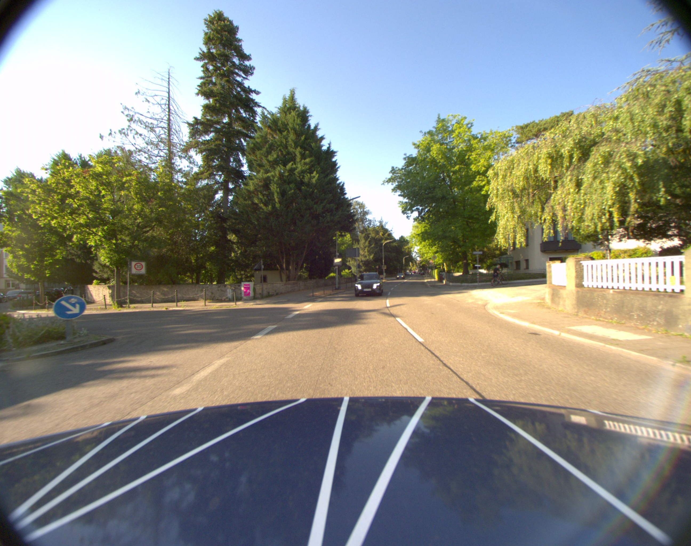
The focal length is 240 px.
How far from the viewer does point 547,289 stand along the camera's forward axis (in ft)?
34.0

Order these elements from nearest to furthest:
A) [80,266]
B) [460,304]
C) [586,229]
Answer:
[586,229] → [460,304] → [80,266]

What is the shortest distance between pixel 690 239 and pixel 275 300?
66.0ft

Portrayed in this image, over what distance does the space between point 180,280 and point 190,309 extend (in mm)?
6574

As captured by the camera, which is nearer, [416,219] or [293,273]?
[293,273]

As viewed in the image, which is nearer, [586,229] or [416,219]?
[586,229]

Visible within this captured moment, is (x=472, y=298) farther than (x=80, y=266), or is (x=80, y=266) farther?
(x=80, y=266)

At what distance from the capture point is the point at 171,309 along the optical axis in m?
14.9

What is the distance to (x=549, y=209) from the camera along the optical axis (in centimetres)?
749

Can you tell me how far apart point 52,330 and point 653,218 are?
21.4 m

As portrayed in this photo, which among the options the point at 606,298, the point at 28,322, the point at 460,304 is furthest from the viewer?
the point at 460,304

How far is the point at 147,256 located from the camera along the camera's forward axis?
1808 centimetres

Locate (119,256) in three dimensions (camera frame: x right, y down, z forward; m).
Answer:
(-15.25, -1.29, 16.27)

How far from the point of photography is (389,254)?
230ft

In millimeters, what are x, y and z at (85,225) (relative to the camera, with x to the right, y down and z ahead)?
(-16826, -3202, 15654)

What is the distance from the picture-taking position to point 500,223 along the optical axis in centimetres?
955

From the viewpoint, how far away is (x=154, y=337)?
7497 mm

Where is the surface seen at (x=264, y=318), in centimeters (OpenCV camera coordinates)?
(-340, 177, 1000)

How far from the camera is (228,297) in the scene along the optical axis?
17357 millimetres

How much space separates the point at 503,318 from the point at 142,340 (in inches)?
465

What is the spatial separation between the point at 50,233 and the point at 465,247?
117 ft

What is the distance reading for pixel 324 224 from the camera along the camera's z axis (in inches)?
739

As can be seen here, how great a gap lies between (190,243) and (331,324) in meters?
17.5
